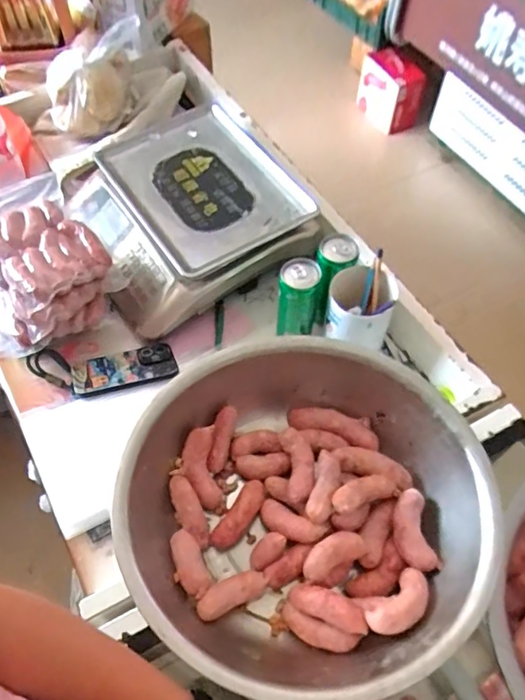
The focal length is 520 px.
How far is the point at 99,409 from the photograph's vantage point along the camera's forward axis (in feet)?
2.424

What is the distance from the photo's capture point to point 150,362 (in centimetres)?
78.5

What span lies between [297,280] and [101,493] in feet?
1.304

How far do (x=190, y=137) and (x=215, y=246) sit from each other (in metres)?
0.255

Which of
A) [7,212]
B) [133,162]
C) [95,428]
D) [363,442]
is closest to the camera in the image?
[363,442]

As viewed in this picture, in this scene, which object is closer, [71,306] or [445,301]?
[71,306]

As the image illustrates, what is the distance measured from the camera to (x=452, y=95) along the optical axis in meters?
2.393

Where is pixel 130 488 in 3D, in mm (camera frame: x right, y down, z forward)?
(-140, 148, 522)

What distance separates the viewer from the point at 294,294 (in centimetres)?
73.1

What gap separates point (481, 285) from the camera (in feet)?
7.156

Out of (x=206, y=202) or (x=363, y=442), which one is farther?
(x=206, y=202)

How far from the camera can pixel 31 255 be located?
745 millimetres

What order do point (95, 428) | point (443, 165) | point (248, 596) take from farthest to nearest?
1. point (443, 165)
2. point (95, 428)
3. point (248, 596)

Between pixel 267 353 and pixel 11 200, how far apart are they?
0.499 metres

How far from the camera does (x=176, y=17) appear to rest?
120.0cm

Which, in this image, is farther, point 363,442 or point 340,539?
point 363,442

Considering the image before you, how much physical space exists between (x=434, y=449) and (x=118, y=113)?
0.831 meters

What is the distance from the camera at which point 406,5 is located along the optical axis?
238.8 centimetres

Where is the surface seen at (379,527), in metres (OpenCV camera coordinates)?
(0.132, 0.204, 0.570)

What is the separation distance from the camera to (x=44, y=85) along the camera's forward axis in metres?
1.028

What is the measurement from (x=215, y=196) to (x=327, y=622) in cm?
65.9

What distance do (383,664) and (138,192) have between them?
77.6cm

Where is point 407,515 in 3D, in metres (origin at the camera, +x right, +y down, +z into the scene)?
(0.157, 0.183, 0.552)
